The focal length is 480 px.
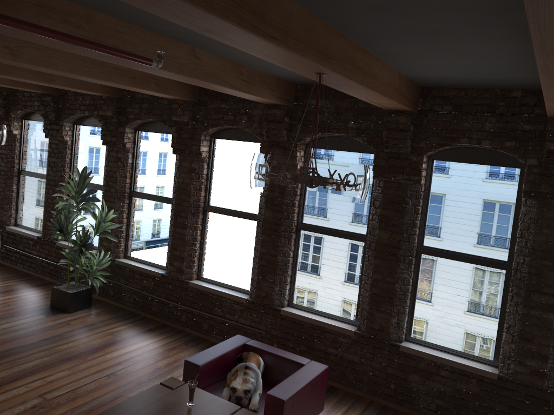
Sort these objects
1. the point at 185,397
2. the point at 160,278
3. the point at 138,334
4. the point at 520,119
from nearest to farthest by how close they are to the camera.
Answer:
the point at 185,397 < the point at 520,119 < the point at 138,334 < the point at 160,278

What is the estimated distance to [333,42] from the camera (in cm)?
305

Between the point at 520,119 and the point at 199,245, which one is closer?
the point at 520,119

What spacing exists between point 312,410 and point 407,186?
238 centimetres

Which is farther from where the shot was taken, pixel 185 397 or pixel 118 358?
pixel 118 358

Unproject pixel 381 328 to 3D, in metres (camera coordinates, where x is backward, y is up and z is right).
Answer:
(-5.17, -1.54, 1.12)

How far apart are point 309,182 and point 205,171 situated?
12.7ft

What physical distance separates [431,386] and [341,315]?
1.21 meters

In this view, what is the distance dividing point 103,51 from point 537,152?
3786 millimetres

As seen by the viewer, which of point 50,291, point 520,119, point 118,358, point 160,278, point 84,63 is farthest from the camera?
point 50,291

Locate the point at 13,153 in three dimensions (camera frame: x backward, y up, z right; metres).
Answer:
(-8.75, 0.59, -4.81)

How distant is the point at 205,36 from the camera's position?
3643 millimetres

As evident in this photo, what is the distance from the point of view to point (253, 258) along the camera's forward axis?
6106mm

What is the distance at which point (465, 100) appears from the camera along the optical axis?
4686 mm

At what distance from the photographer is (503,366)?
461 centimetres

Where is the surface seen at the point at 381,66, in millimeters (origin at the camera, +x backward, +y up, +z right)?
(-3847, 953, 840)

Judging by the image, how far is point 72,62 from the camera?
4750mm

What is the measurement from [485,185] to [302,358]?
98.7 inches

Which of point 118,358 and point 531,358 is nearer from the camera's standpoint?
point 531,358

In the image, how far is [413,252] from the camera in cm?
507

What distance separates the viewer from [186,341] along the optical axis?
20.4 feet

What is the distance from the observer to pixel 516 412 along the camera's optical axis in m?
4.51

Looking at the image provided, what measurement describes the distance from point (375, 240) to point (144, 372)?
9.62 ft
